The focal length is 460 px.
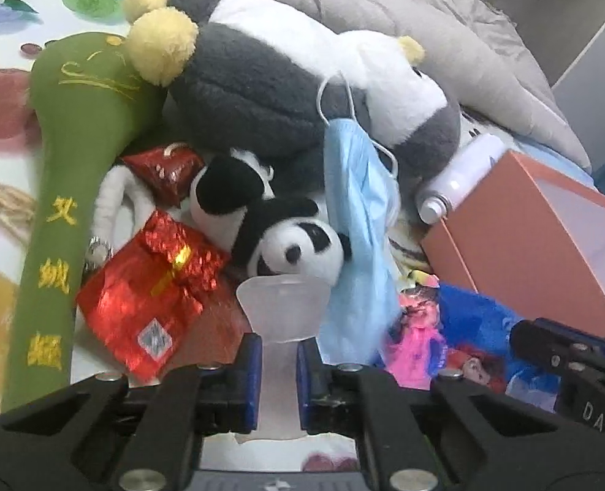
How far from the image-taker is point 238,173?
0.801 feet

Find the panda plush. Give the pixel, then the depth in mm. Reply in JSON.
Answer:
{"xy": [293, 243], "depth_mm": 240}

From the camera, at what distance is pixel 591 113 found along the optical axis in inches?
73.75

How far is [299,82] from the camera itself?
0.955ft

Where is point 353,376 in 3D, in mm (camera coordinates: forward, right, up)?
(107, 12, -32)

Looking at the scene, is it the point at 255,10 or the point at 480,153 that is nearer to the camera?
the point at 255,10

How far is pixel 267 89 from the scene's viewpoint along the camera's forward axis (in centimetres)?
27.7

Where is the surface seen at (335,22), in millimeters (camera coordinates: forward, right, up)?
(540, 45, 285)

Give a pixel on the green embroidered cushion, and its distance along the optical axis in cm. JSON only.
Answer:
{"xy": [67, 198], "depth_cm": 21.5}

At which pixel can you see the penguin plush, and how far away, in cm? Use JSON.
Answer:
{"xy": [281, 93], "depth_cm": 28.3}

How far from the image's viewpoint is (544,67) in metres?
1.80

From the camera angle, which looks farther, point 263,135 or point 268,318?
point 263,135

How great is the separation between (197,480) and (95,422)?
1.07 inches

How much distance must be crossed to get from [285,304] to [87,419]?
0.296 ft

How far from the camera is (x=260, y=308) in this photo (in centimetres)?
15.6

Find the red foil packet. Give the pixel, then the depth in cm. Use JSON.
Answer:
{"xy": [152, 302], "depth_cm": 22.4}

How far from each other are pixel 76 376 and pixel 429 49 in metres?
0.62

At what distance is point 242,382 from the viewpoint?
10.3cm

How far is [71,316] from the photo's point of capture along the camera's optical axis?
0.19 metres

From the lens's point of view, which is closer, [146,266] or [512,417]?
[512,417]

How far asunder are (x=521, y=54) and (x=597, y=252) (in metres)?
0.91
